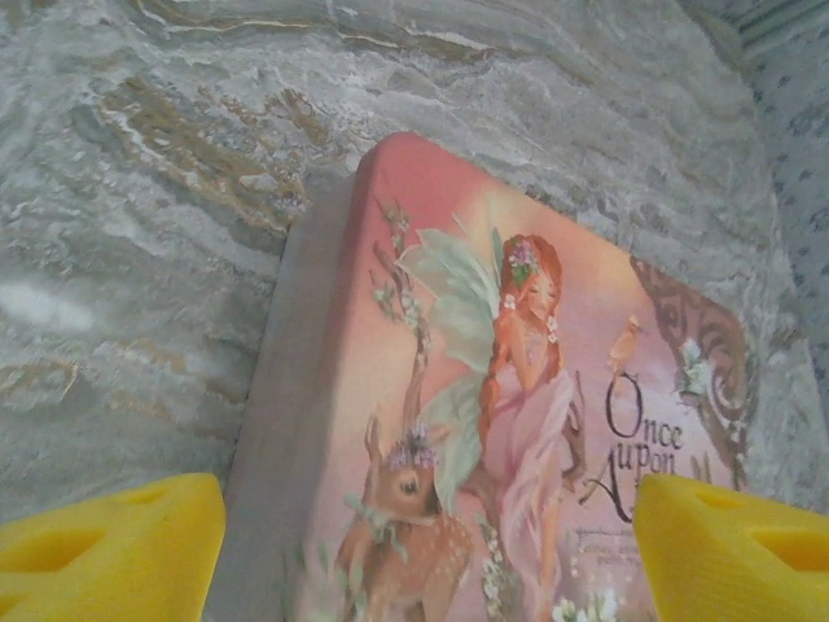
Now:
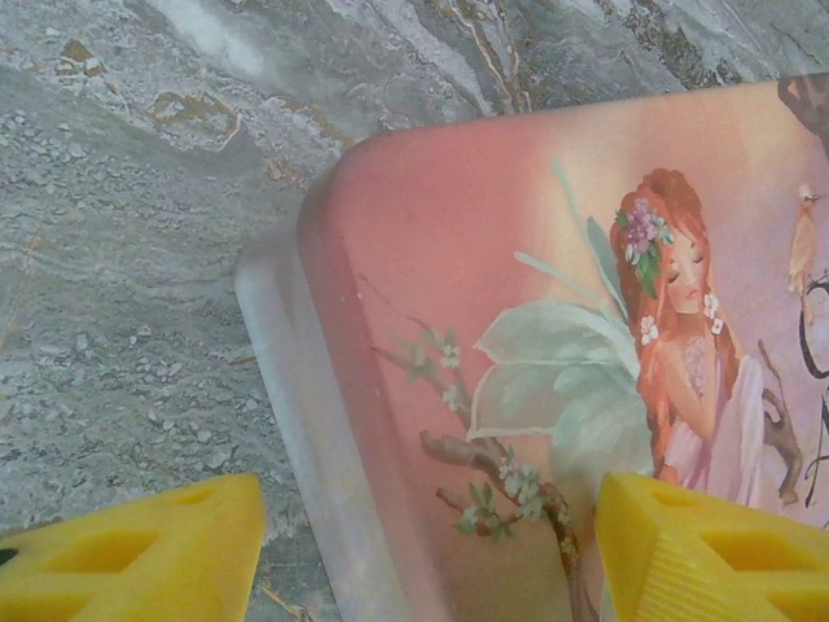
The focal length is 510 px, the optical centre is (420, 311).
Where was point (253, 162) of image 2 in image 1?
[92, 401]
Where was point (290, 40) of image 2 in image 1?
[116, 291]
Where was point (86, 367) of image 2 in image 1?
out of view
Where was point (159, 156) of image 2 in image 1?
[4, 420]
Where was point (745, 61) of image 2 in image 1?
[552, 180]
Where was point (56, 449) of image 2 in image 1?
out of view
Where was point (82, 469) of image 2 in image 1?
out of view
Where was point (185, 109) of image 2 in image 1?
[25, 375]
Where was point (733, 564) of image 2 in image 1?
on the gripper
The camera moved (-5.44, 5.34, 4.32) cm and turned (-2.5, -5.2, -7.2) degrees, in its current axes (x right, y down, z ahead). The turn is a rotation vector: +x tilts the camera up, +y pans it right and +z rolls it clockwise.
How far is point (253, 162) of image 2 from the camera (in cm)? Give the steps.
Same point in image 1: (92, 401)
Lens distortion: small
Corrected for the turn = (92, 401) rotated by (2.5, 5.2, 7.2) degrees = (149, 338)
Parallax in y = 338 - 162 = 176 px
Pixels from centre = 338 - 311 = 27 px
Depth = (focal length * move down - pixels from centre * move ahead) / parallax = (510 * 5.34 - 27 * 4.32) / 176 = (2723.4 - 116.64) / 176 = 2606.76 / 176 = 14.8 cm
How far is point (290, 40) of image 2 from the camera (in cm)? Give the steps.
Same point in image 1: (116, 291)
Lens distortion: small
Corrected for the turn = (116, 291) rotated by (2.5, 5.2, 7.2) degrees = (180, 237)
Parallax in y = 237 - 40 = 197 px
Pixels from centre = 237 - 311 = -74 px
Depth = (focal length * move down - pixels from centre * move ahead) / parallax = (510 * 5.34 - (-74) * 4.32) / 197 = (2723.4 - (-319.68)) / 197 = 3043.08 / 197 = 15.4 cm
